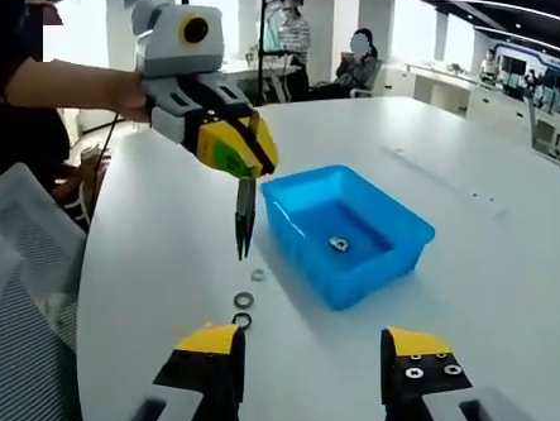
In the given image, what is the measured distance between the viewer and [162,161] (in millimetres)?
512

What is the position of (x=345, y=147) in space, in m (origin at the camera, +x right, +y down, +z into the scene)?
(0.135, -0.133, 0.535)

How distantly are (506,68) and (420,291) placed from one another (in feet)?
17.91

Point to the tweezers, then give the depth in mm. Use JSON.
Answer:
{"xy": [245, 216], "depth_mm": 190}

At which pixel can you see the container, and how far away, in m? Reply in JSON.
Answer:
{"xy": [367, 274], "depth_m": 0.202}

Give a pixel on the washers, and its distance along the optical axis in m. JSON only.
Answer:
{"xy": [243, 298], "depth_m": 0.240}

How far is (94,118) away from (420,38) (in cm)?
600.5

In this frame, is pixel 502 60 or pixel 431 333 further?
pixel 502 60

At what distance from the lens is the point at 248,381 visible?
172 mm

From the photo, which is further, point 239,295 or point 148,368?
point 239,295

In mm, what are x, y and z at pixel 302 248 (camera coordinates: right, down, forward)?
(21, 35, 245)

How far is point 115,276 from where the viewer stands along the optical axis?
261mm

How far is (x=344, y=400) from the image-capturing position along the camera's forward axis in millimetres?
154

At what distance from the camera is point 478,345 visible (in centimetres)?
16.6

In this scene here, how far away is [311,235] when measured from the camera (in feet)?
1.00

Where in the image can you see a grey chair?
(10,317)

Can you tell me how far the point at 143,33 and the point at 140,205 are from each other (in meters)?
0.27

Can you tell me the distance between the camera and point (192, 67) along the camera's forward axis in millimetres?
200

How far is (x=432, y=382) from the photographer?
0.06m

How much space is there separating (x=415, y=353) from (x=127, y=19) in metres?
4.70

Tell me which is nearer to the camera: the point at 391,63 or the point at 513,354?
the point at 513,354
